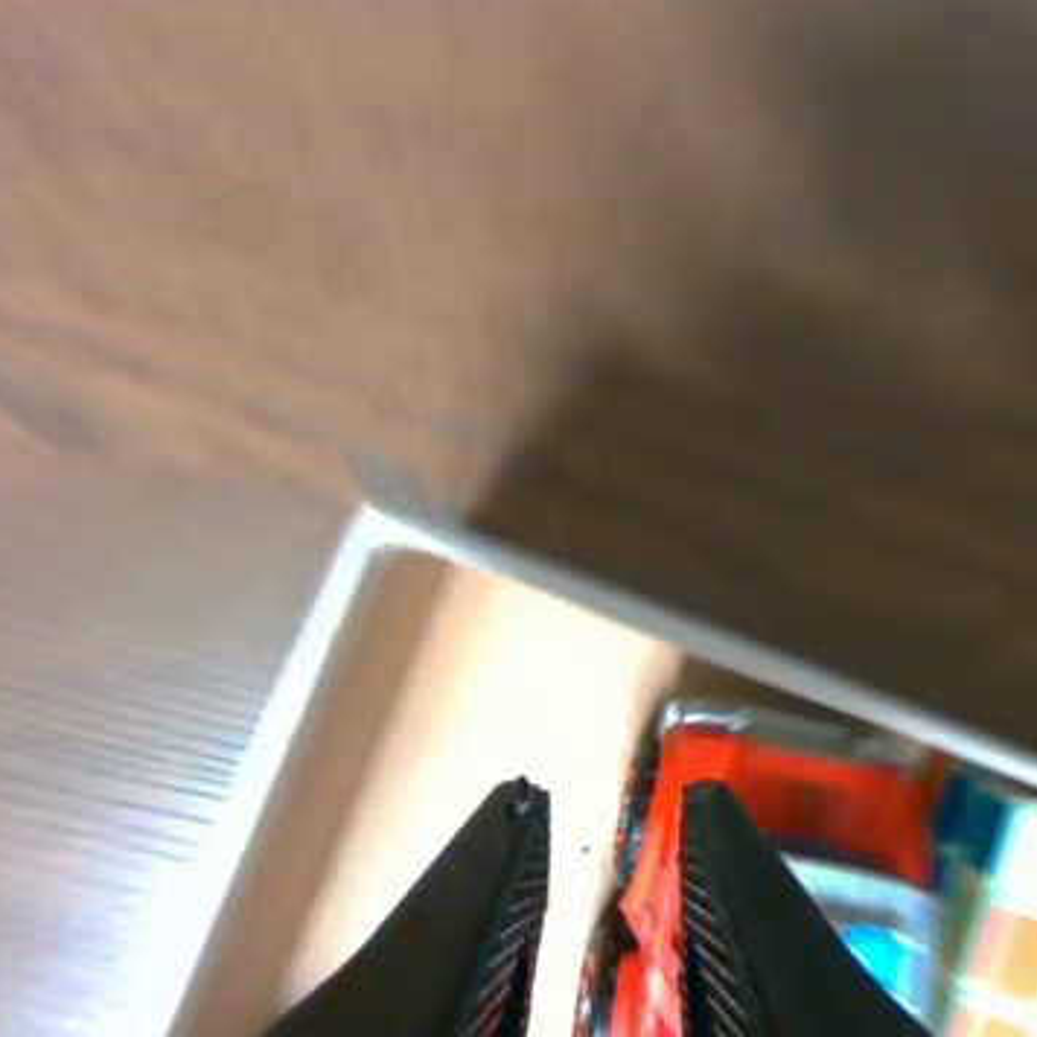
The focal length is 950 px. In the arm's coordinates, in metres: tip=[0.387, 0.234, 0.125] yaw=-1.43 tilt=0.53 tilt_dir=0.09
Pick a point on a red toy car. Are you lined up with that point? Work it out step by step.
Red toy car: pixel (834, 787)
Where the gripper would land: (595, 710)
Gap right in the image ≈ 0.048 m
Gap up in the image ≈ -0.011 m
Image right, in the arm's axes = (cos(yaw), sin(yaw)) = (cos(-1.43), sin(-1.43)) = (0.140, -0.990)
Image up, in the arm's axes = (-sin(yaw), cos(yaw)) = (0.990, 0.140)
Move = gap right × image right + gap up × image up = 0.048 × (0.140, -0.990) + (-0.011) × (0.990, 0.140) = (-0.004, -0.049) m
Goal = tip + move = (0.387, 0.234) + (-0.004, -0.049) = (0.383, 0.185) m
Length of the move = √((-0.004)² + (-0.049)²) = 0.049 m
Lined up (within 0.02 m)? 0.049 ≥ 0.02, so no
